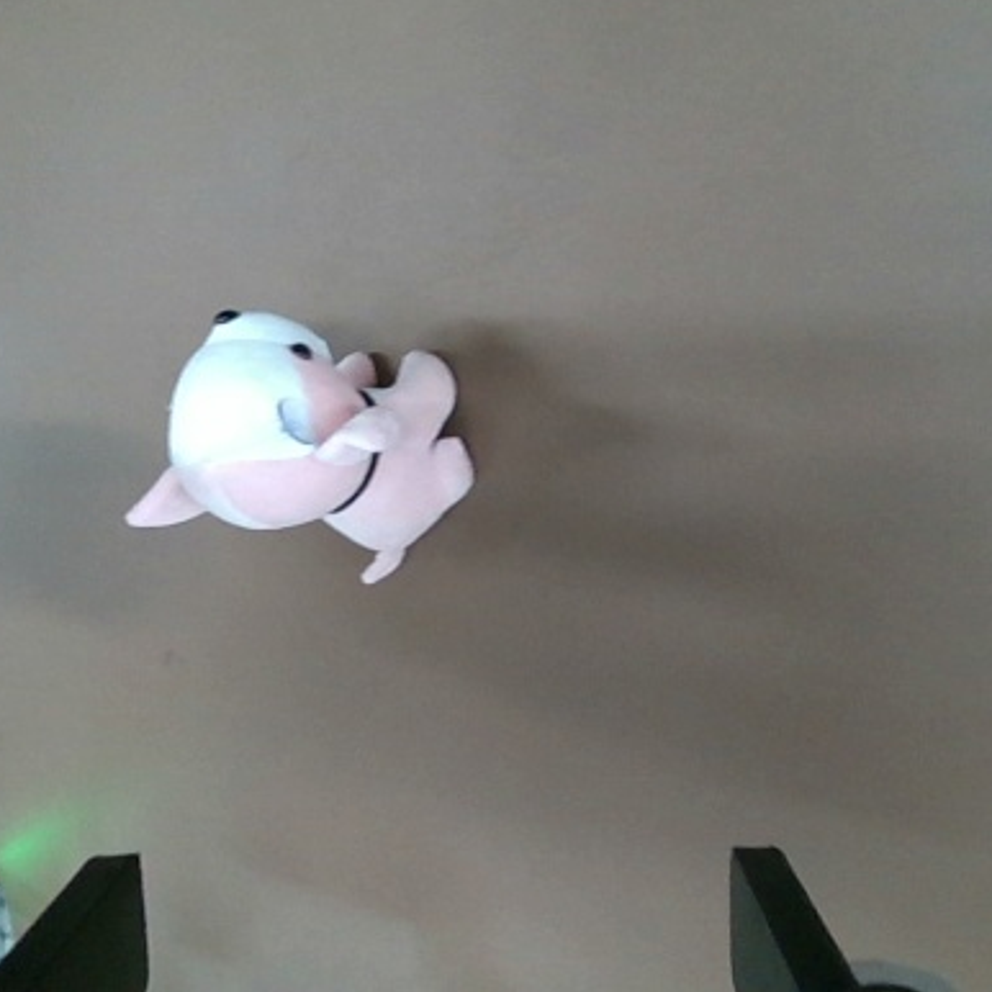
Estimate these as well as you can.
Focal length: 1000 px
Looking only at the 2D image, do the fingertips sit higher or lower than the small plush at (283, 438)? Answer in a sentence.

The fingertips are lower in the 2D image.

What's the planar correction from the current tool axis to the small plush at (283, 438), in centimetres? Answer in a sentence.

In the gripper's frame, pointing the fingers straight at the small plush at (283, 438) calls for a shift of 9.3 centimetres to the left and 5.5 centimetres up.

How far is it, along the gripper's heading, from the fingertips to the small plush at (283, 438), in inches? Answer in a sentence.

For the fingertips to be even with the small plush at (283, 438), the arm must advance 12.8 inches.

